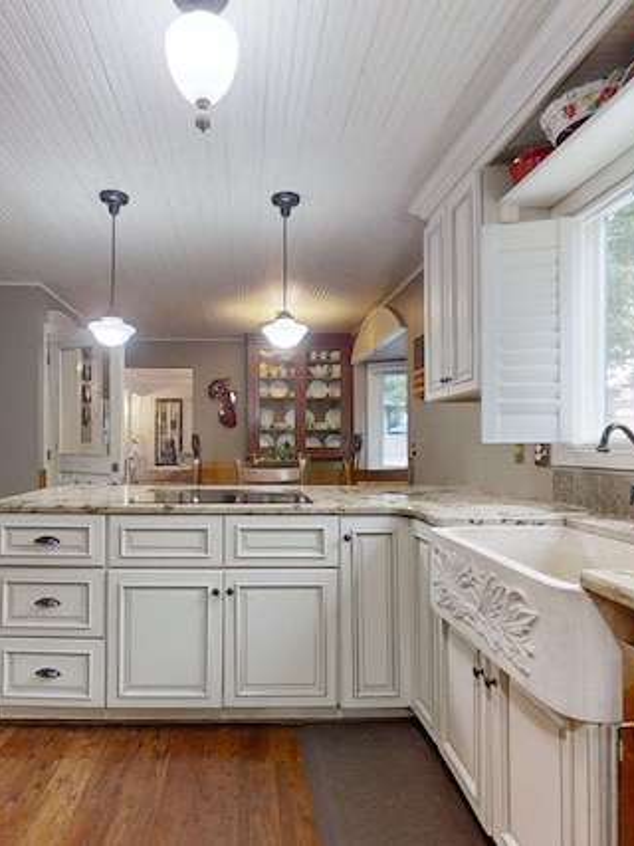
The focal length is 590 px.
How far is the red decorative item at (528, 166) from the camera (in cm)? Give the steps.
Opposite edges: (510, 177), (549, 143)
True size ≈ 19.3 cm
Apparent size = sqrt((549 - 510)^2 + (177 - 143)^2) = 52 px
Depth = focal length * true size / apparent size = 590 * 19.3 / 52 = 219.0 cm
